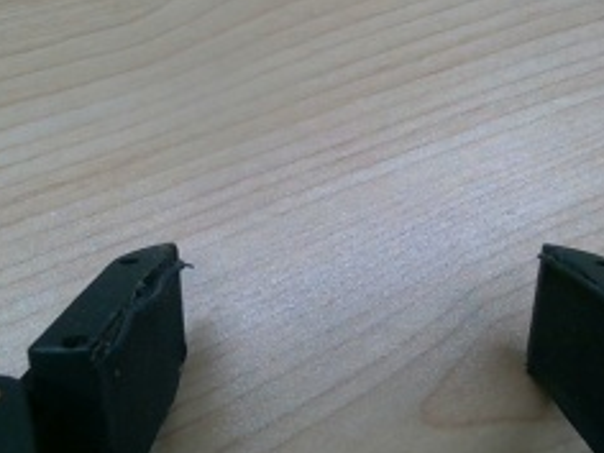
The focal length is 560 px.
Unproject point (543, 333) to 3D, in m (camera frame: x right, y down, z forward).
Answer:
(0.040, 0.018, 0.090)

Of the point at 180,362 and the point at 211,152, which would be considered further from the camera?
the point at 211,152

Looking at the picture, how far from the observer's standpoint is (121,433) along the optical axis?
0.226 feet

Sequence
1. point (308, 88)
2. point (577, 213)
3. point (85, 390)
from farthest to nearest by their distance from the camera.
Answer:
point (308, 88), point (577, 213), point (85, 390)

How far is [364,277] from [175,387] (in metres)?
0.044

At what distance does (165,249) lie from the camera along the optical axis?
91 millimetres

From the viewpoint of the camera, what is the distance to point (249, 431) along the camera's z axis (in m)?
0.100

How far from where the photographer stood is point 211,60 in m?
0.150

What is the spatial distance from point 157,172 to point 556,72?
106 mm

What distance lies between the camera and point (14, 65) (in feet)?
0.490

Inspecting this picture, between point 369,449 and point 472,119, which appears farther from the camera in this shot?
point 472,119

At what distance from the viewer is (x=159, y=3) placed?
0.532 ft

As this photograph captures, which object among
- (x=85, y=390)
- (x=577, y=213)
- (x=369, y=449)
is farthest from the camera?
(x=577, y=213)

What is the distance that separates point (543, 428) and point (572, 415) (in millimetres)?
18

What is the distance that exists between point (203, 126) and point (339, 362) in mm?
67

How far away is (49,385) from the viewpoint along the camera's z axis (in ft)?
0.212

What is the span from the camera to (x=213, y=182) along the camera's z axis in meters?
0.129

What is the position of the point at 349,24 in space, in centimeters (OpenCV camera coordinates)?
(1.3, -5.6, 15.7)

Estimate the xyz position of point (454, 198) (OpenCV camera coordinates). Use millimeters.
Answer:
(35, -6, 127)

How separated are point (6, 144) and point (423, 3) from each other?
118mm

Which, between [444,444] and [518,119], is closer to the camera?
[444,444]

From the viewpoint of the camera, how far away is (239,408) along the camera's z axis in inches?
4.03

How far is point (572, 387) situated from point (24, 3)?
170 mm
